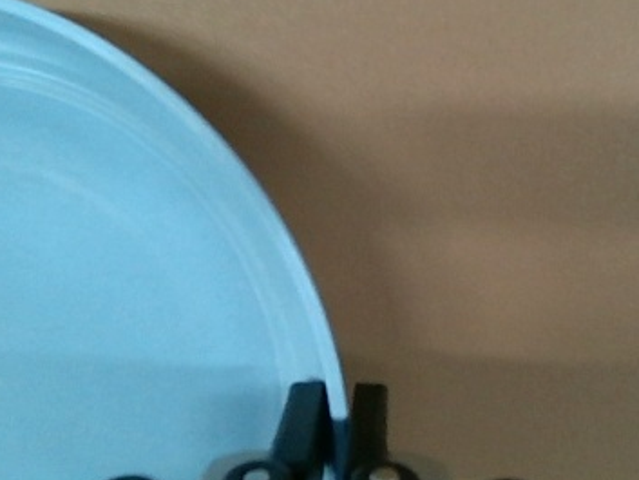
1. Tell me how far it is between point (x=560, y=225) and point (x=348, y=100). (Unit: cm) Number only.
6
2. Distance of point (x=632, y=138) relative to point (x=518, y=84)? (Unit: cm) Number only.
3
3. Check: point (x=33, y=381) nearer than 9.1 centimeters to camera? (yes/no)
no
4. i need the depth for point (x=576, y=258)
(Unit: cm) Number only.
17
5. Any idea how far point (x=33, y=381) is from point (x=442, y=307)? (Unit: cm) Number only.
11
